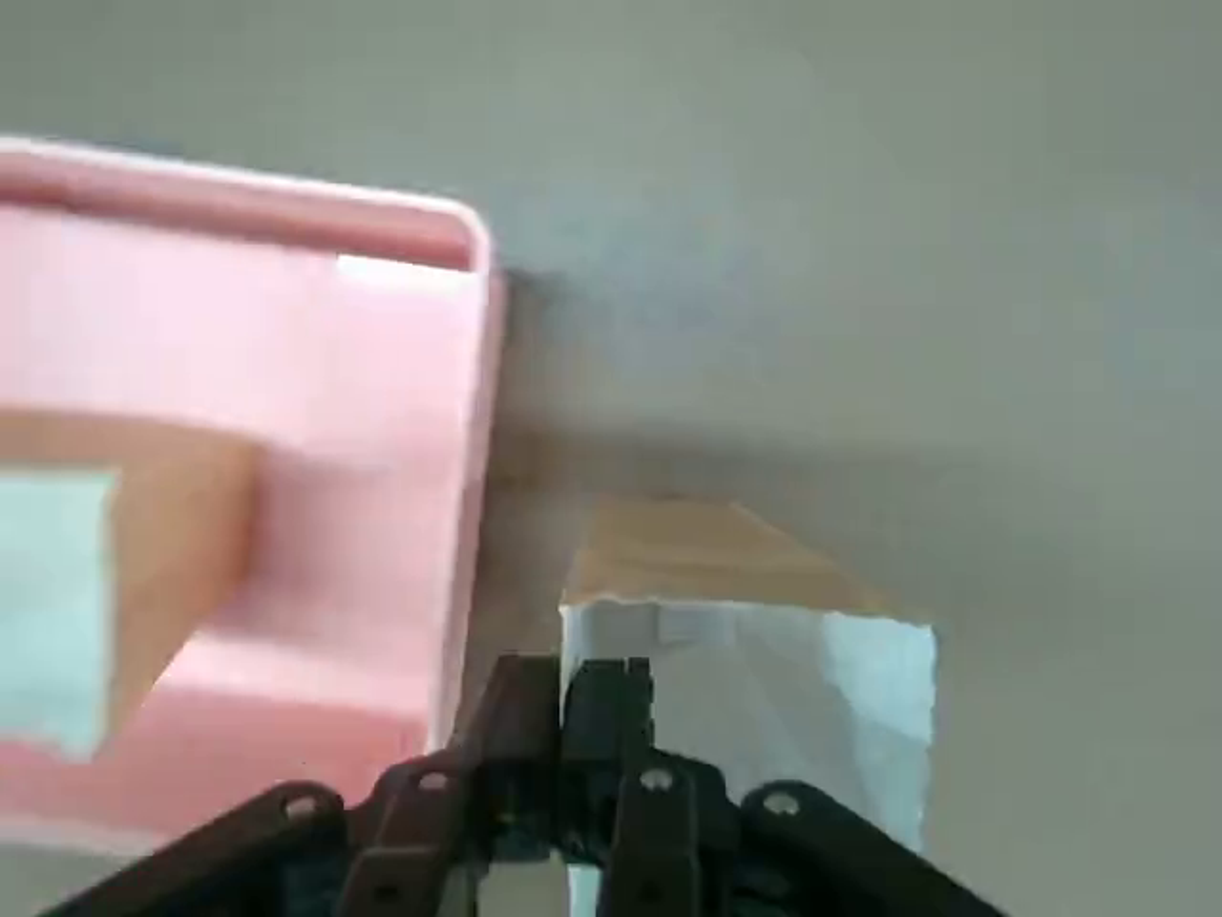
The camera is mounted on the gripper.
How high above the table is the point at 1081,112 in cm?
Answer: It's 0.0 cm up.
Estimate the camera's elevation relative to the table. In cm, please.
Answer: The camera is at 33.5 cm.
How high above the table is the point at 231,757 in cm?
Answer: Its height is 5.0 cm.
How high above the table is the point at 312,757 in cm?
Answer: It's 4.1 cm up.
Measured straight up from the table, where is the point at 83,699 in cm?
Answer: It's 13.7 cm up.
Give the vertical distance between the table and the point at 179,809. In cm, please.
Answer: It's 8.4 cm up.
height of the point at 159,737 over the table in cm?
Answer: It's 4.5 cm up.
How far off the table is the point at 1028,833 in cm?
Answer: It's 0.0 cm up.
